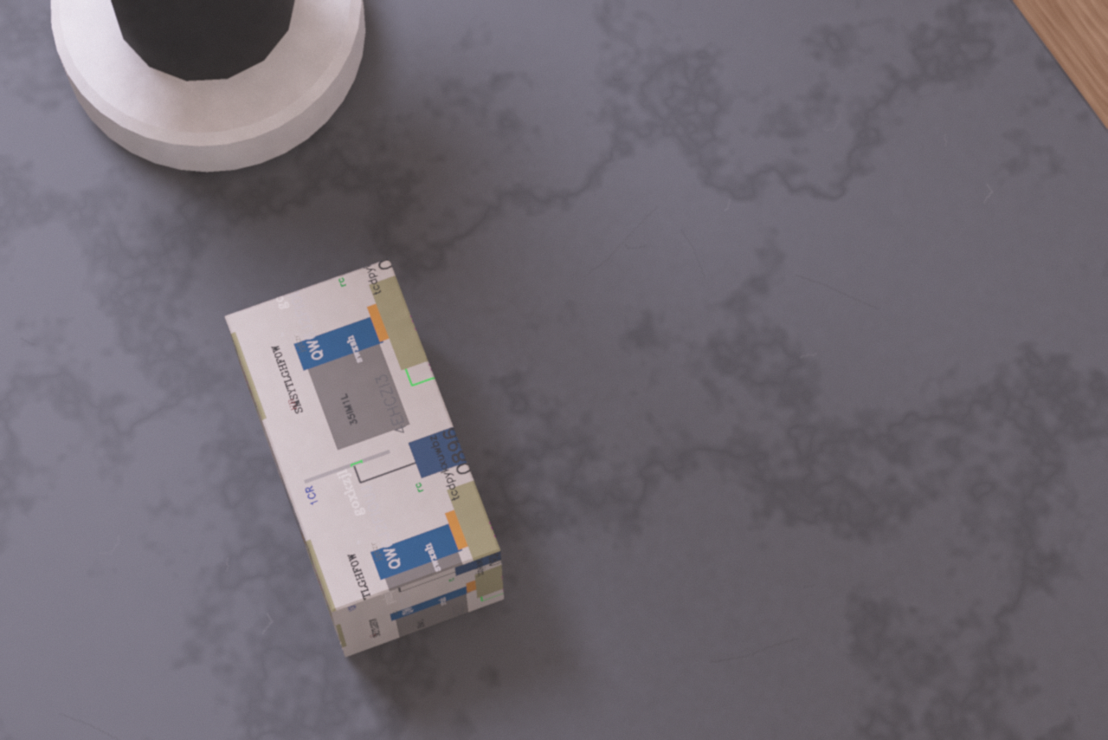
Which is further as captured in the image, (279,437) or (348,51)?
(348,51)

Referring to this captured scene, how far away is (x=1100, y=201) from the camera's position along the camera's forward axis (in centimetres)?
120.8

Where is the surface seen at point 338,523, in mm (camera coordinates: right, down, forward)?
(-79, 57, 1088)

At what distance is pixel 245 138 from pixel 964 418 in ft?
1.015

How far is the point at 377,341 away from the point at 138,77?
0.167 metres

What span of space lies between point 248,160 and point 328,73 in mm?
50

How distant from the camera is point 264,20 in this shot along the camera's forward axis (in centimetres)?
116.3

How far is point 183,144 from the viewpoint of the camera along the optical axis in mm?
1183

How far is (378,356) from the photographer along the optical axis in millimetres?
1108

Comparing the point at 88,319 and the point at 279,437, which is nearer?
the point at 279,437

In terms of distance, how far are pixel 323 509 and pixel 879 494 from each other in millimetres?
229

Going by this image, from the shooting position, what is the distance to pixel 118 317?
119.3 centimetres

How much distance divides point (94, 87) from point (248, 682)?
0.247 metres

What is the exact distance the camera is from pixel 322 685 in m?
1.145

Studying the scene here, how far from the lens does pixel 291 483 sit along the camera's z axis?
1.093 metres

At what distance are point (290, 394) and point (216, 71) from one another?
15.4 cm

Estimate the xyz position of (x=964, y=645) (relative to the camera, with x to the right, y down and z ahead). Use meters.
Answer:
(0.160, 0.107, 1.150)

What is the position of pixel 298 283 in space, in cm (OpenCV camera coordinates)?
(-10.4, -3.5, 119.7)

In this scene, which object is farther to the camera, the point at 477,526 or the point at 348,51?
the point at 348,51

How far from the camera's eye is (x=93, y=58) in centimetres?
119.1

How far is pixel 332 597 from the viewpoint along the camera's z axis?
1.079m
